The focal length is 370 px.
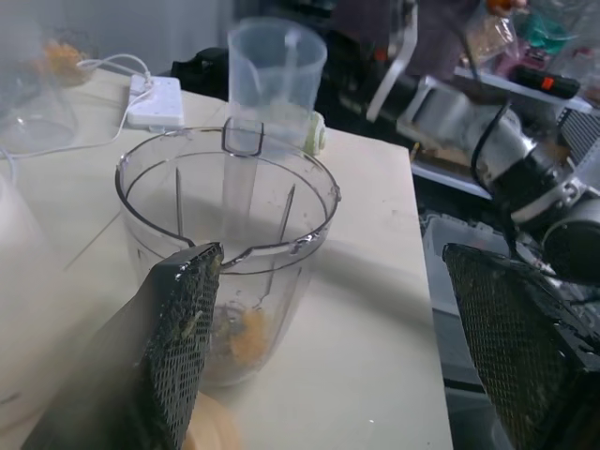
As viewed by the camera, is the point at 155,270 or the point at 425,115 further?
the point at 425,115

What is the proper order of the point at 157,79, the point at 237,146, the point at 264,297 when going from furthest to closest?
1. the point at 157,79
2. the point at 237,146
3. the point at 264,297

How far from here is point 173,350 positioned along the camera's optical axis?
0.209 ft

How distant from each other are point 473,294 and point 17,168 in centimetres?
54.7

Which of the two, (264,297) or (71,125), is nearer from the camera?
(264,297)

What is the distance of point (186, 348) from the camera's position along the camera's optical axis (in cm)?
7.0

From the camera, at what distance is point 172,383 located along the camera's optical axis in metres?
0.06

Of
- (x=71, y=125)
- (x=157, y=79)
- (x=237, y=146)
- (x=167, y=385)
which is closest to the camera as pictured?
(x=167, y=385)

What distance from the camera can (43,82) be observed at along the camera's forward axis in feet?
1.65

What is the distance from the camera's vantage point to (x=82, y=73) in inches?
25.95

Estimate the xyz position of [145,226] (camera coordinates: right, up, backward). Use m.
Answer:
(-0.071, 0.000, -0.175)

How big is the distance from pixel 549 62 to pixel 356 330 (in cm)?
143.1

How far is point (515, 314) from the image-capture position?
0.226ft

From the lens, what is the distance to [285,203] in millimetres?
277

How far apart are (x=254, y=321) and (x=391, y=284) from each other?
0.24m

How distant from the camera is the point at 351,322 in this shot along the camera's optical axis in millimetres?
375

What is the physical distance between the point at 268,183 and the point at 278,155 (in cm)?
2.3

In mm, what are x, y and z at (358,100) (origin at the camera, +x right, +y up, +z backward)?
(65, 130, -383)

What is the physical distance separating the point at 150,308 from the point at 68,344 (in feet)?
0.84

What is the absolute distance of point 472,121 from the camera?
35.5 centimetres

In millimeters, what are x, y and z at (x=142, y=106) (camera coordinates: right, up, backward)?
(-246, 194, -597)

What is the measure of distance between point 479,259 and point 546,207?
311 mm

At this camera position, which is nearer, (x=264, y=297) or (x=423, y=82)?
(x=264, y=297)
